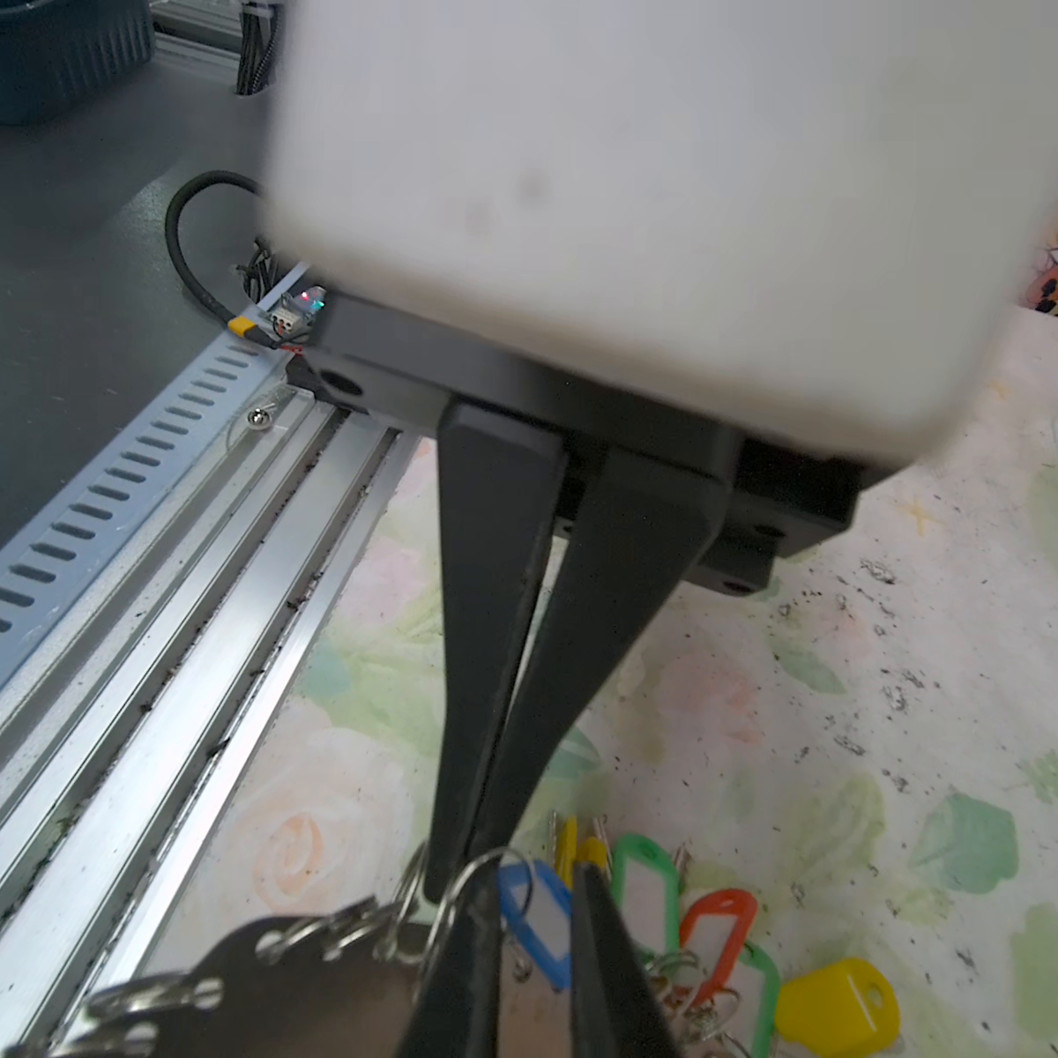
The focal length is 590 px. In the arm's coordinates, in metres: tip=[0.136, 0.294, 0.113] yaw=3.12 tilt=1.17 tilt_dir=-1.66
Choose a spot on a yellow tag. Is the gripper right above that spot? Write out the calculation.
Yellow tag: pixel (840, 1016)
Where the gripper would land: (471, 990)
Error right in the image: about 0.110 m
Error up in the image: about -0.007 m
Image right, in the arm's axes = (cos(yaw), sin(yaw)) = (cos(3.12), sin(3.12)) = (-1.000, 0.022)
Image up, in the arm's axes = (-sin(yaw), cos(yaw)) = (-0.022, -1.000)
Move = error right * image right + error up * image up = 0.110 * (-1.000, 0.022) + (-0.007) * (-0.022, -1.000) = (-0.110, 0.009) m
Target = tip + move = (0.136, 0.294) + (-0.110, 0.009) = (0.026, 0.303) m
Distance to move = sqrt((-0.110)^2 + 0.009^2) = 0.110 m
Lined up (within 0.02 m)? 0.110 >= 0.02, so no
